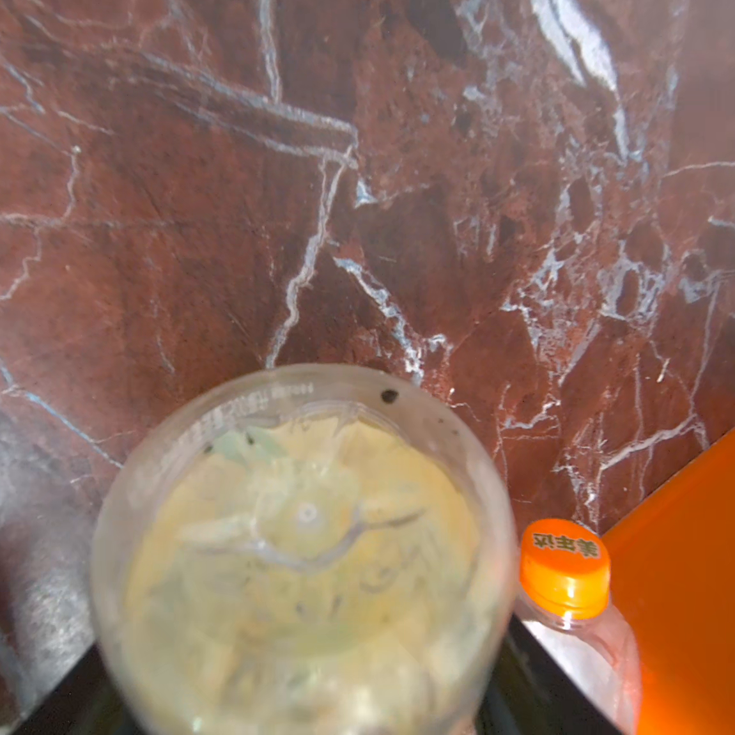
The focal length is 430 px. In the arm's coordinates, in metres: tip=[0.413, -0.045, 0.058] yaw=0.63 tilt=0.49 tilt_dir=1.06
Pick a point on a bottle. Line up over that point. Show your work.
Bottle: at (566, 611)
Going straight down, the gripper lands at: (243, 483)
Gap right in the image: about 0.107 m
Gap up in the image: about -0.054 m
Image right, in the arm's axes = (cos(yaw), sin(yaw)) = (cos(0.63), sin(0.63)) = (0.808, 0.589)
Image up, in the arm's axes = (-sin(yaw), cos(yaw)) = (-0.589, 0.808)
Move = gap right * image right + gap up * image up = 0.107 * (0.808, 0.589) + (-0.054) * (-0.589, 0.808) = (0.118, 0.019) m
New position = tip + move = (0.413, -0.045) + (0.118, 0.019) = (0.531, -0.026) m
Length of the move = sqrt(0.118^2 + 0.019^2) = 0.120 m
Lined up to begin with (within 0.02 m)? 0.120 >= 0.02, so no
